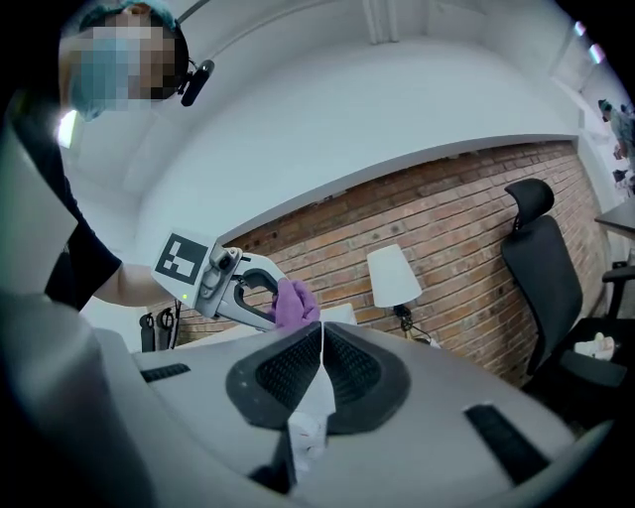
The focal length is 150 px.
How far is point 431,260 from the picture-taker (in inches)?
20.44

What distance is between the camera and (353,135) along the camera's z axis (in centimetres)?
53.7

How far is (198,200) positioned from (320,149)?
85.3 cm

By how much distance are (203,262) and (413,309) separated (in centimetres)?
66.0

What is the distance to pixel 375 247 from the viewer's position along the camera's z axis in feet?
1.95

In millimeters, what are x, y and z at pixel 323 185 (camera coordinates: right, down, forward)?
(12, -245, 548)

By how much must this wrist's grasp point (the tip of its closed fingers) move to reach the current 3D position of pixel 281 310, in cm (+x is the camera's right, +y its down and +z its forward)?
(-3.9, 1.9, 6.0)

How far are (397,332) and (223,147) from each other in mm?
1471

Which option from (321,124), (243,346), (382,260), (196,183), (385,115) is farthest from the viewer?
(196,183)

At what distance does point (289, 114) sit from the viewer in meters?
0.68

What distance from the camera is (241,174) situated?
703 millimetres

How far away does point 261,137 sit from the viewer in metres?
0.71

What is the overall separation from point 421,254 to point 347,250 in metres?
0.30

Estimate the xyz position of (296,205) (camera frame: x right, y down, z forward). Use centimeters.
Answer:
(-10.8, -19.1, 64.4)

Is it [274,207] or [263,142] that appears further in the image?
[263,142]

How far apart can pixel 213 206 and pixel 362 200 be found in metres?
0.81

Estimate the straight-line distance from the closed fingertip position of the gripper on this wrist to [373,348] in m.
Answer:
0.06

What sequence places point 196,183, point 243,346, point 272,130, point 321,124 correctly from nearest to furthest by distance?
point 243,346, point 321,124, point 272,130, point 196,183

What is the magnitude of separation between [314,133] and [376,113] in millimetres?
305

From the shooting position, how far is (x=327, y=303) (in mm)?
620

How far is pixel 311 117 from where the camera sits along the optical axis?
0.62 m

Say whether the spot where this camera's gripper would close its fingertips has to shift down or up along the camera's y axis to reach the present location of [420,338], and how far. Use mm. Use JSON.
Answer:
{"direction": "down", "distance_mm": 279}

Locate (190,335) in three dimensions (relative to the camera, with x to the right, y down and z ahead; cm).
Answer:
(-105.8, 70.9, 89.3)

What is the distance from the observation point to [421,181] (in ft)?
1.85

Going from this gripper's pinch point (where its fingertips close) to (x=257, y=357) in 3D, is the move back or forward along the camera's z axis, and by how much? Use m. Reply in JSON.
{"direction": "back", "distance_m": 0.056}

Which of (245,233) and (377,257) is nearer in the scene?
(377,257)

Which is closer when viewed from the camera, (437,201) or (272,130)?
(437,201)
